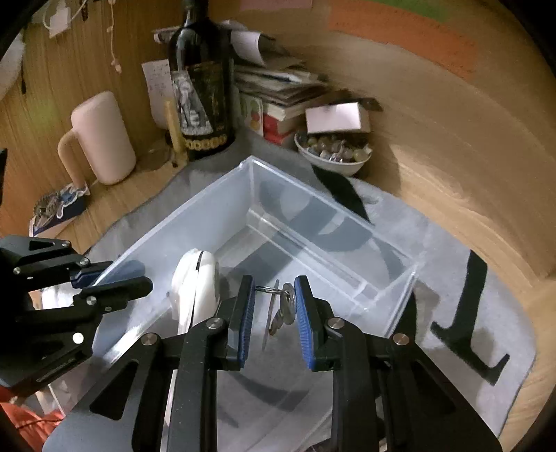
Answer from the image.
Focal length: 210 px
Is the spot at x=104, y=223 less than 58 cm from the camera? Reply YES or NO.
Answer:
YES
